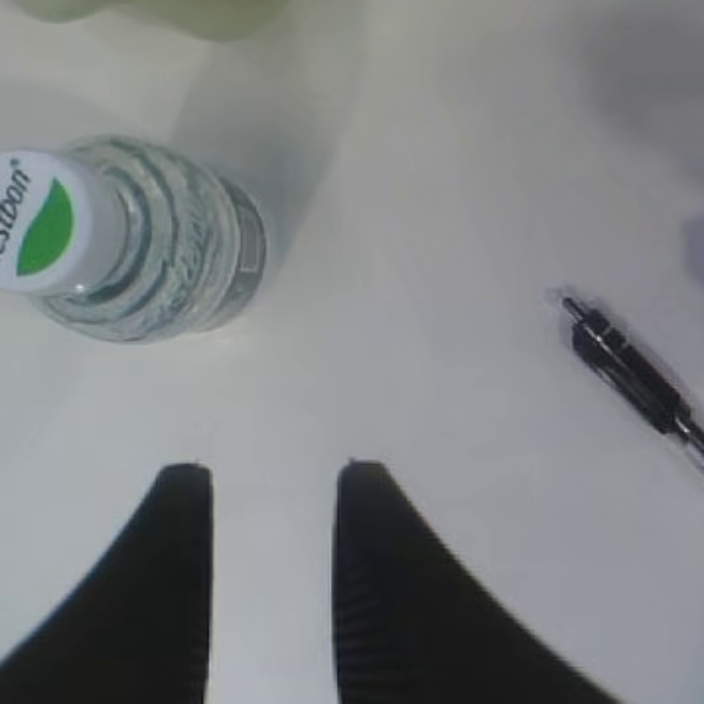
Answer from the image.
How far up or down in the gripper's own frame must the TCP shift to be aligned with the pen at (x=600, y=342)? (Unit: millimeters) Down by 71 mm.
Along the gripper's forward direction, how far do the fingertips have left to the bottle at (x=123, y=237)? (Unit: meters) 0.106 m.
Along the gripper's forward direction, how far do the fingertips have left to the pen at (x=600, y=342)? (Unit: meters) 0.213 m.
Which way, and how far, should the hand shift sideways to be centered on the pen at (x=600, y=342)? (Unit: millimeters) Right by 119 mm.
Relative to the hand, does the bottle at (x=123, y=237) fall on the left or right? Left.
